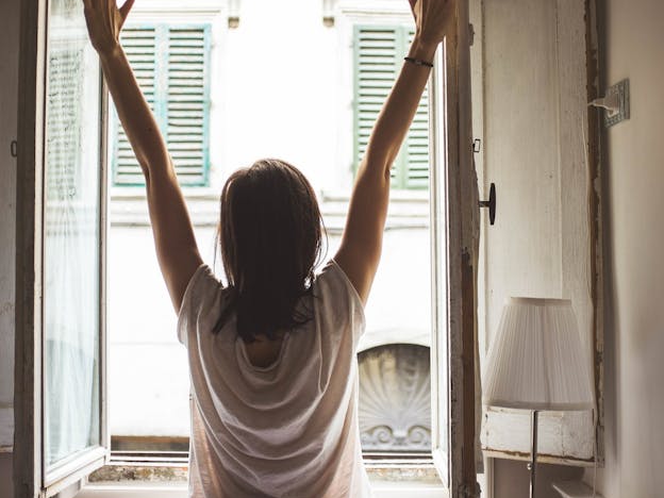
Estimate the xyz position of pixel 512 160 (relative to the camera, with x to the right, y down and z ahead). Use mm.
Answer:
(571, -282, 2426)

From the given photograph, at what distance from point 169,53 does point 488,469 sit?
307cm

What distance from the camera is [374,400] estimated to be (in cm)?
566

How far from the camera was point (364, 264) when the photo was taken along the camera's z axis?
123 cm

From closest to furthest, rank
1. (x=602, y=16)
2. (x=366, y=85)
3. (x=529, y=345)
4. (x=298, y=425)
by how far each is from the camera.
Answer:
1. (x=298, y=425)
2. (x=529, y=345)
3. (x=602, y=16)
4. (x=366, y=85)

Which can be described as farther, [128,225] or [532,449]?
[128,225]

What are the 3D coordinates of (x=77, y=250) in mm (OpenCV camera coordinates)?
(-764, 5, 2249)

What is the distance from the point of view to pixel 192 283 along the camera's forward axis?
1.23 metres

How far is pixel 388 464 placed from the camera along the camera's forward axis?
2741mm

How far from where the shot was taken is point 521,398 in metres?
1.90

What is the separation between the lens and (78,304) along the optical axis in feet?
7.45

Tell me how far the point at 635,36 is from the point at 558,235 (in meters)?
0.62

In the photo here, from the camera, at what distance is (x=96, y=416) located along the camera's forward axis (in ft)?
7.83

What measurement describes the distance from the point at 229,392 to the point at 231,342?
78 millimetres

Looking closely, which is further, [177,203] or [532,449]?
[532,449]

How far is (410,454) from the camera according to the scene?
2919 mm

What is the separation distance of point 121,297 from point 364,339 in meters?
1.76

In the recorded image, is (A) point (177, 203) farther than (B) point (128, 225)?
No

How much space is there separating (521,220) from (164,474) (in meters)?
1.58

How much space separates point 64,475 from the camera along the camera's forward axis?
207cm

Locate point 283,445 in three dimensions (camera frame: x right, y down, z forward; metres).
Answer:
(-0.08, 0.31, 1.19)

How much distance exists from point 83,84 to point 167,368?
346cm

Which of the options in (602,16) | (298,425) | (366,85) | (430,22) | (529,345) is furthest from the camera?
(366,85)
